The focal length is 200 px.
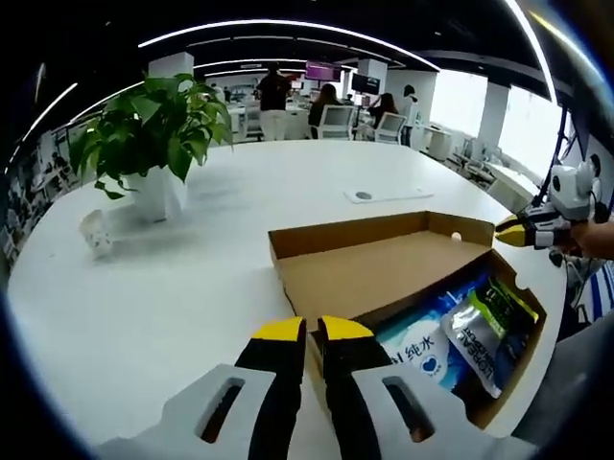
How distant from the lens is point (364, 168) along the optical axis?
2.148ft

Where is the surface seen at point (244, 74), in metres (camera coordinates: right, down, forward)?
(-2.195, -4.847, 4.723)

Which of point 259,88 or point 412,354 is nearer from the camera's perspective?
point 412,354

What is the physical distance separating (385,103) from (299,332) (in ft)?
10.88

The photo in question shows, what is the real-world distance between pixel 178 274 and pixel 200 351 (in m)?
0.13

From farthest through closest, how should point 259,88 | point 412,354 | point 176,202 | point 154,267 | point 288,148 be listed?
point 259,88 → point 288,148 → point 176,202 → point 154,267 → point 412,354

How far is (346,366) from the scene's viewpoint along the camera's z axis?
62 mm

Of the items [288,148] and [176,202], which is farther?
[288,148]

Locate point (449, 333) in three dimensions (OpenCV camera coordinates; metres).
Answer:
(0.130, 0.101, 0.143)

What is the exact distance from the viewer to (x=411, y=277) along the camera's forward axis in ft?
0.66

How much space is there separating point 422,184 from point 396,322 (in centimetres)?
56.2

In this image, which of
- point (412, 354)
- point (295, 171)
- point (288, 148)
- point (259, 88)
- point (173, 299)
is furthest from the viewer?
point (259, 88)

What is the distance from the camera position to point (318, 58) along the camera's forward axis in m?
5.04

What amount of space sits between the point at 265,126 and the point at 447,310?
2.85m

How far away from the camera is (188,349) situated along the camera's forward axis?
0.567 ft

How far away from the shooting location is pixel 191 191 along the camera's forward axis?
0.47 metres

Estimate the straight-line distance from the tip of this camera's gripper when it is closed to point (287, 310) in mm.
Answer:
127

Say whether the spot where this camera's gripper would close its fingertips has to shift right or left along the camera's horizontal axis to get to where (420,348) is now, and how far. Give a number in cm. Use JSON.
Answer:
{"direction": "right", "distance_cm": 10.8}

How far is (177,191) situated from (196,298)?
254 millimetres

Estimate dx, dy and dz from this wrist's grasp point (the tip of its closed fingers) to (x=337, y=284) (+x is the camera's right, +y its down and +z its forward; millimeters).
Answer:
(27, 8, 85)

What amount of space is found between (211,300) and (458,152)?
508.2 centimetres

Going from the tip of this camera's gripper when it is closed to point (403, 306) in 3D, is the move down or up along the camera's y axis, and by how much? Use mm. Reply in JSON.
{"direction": "down", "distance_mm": 22}

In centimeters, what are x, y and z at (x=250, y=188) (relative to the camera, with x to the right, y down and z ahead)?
(-15.8, -10.1, 48.4)

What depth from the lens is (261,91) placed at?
6.932ft

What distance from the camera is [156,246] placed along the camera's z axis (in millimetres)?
296

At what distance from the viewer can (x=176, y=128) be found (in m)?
0.26

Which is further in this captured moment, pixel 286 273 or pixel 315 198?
pixel 315 198
